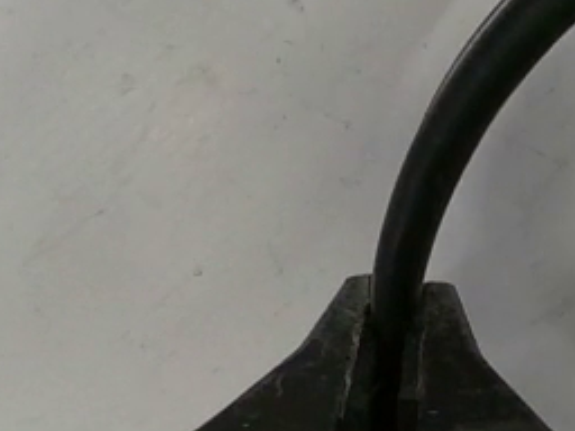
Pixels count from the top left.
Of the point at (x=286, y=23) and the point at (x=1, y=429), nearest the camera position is the point at (x=286, y=23).
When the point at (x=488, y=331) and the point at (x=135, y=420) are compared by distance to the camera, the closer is the point at (x=488, y=331).
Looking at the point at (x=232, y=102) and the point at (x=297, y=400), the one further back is the point at (x=232, y=102).
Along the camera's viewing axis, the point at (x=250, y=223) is 19.2 centimeters out.
